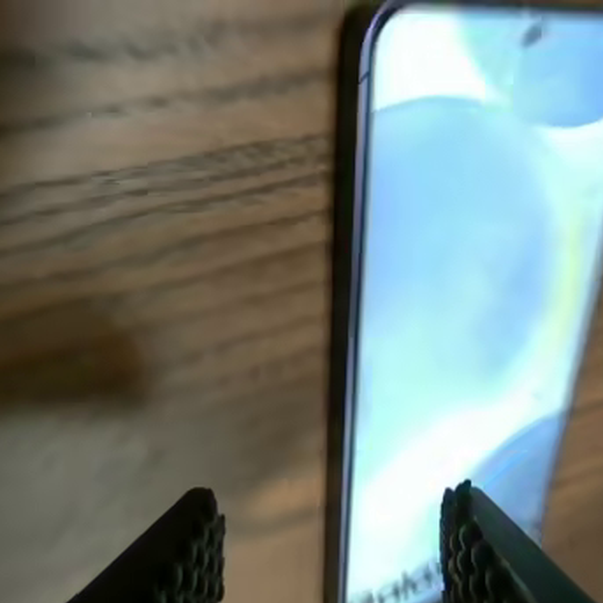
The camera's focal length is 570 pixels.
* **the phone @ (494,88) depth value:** 4.2 in
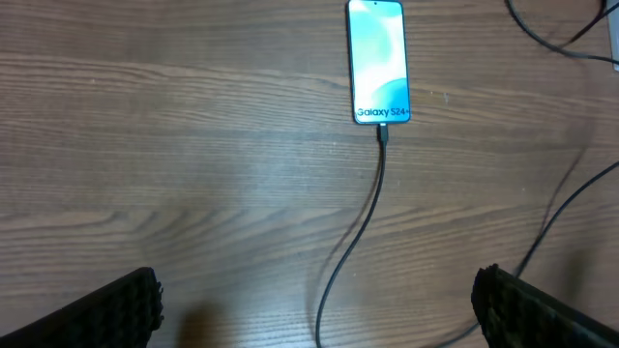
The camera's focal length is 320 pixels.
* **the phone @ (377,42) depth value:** 15.5 in
